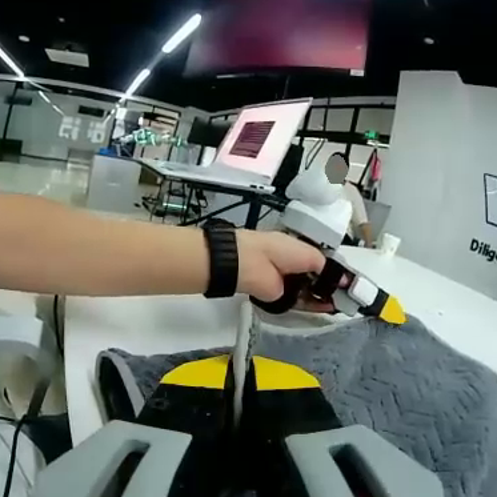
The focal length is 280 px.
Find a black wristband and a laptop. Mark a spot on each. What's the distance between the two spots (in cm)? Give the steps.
Black wristband: pixel (221, 243), depth ≈ 22.7 cm
Laptop: pixel (253, 148), depth ≈ 72.3 cm
Offset in the image plane ≈ 23.3 cm
Depth offset = 72.3 − 22.7 = 49.6 cm
Distance = √(offset in the image plane² + depth offset²) = √(23.3² + 49.6²) = 54.8 cm
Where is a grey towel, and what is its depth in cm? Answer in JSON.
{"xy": [391, 379], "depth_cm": 18.6}
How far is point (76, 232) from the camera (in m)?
0.186
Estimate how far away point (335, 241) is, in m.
0.261
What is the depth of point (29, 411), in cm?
28.2
